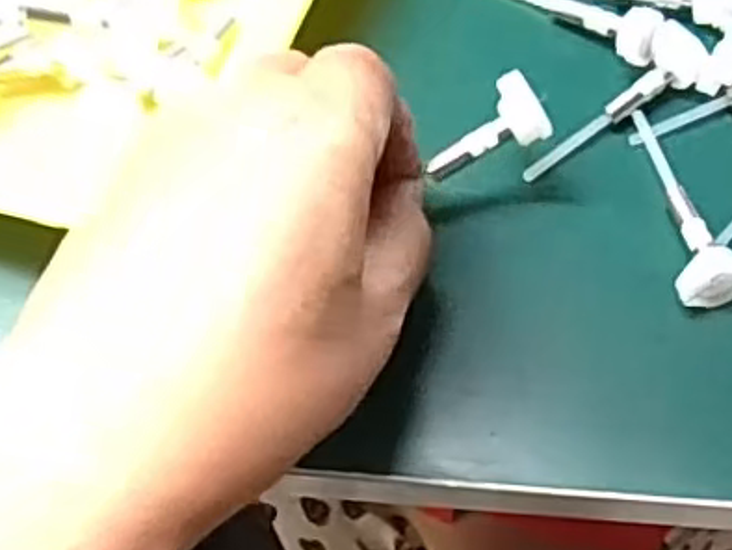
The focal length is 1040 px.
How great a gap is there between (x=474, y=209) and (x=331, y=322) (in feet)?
0.325

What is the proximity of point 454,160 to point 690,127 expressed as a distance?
0.077 metres

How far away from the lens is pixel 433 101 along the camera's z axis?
1.047 ft

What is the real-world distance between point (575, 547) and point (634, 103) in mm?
683

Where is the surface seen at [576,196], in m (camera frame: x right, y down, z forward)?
(0.062, -0.023, 0.300)

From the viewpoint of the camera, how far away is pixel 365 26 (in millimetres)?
336

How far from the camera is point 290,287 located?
0.676 feet

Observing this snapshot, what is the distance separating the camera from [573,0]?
0.326 meters

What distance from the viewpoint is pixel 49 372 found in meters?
0.209

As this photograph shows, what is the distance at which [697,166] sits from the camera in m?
0.300

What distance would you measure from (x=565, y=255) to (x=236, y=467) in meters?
0.129

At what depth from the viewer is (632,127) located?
30.8 centimetres

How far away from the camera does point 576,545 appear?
91.3 cm

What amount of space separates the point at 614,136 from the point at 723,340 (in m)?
0.071

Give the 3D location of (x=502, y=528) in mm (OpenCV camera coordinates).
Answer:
(127, 237, 949)

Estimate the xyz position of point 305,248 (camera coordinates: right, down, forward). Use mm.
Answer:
(-11, -5, 209)

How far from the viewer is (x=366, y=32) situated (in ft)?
1.098
